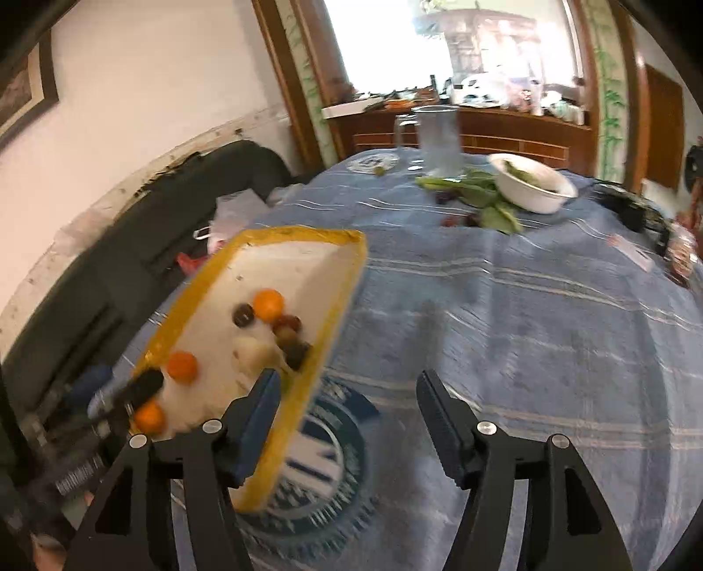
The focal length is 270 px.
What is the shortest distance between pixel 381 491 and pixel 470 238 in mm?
272

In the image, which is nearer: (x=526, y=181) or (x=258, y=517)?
(x=258, y=517)

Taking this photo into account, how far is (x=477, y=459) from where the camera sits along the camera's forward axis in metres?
0.063

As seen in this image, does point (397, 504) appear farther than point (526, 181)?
No

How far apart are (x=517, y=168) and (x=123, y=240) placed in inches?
46.64

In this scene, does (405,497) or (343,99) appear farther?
(343,99)

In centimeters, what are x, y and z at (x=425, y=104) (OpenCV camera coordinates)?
(32.9, -83.3, 86.7)

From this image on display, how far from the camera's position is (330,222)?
1.323 ft

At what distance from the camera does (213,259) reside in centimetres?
31.5

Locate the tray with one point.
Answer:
(333, 302)

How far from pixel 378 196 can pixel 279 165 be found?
3.418 feet

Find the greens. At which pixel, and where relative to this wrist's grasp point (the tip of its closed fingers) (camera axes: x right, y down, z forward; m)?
[480,195], offset (0.205, -0.204, 0.230)

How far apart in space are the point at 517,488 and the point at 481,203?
0.373 m

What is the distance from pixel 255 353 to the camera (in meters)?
0.212

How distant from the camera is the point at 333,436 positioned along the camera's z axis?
0.182 meters

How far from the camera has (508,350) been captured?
0.194m

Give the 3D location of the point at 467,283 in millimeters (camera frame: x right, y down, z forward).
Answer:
(118, -20, 246)

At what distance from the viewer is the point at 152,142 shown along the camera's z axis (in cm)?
83.3

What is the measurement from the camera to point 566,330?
188 millimetres
